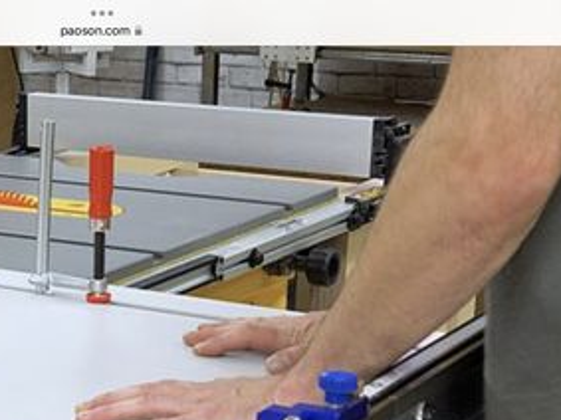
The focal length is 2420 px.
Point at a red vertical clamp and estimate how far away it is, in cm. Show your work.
Location: (100, 216)
Endpoints: (98, 302), (102, 145)
Size in pixels = √((102 - 98)² + (302 - 145)²) = 157 px
True size ≈ 15.0 cm
Distance from the camera = focal length × true size / size in pixels = 2420 × 15.0 / 157 = 231.2 cm
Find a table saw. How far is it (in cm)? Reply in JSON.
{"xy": [4, 226], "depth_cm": 278.5}
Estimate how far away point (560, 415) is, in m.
1.816
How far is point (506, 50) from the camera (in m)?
1.676
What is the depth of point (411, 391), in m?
1.827
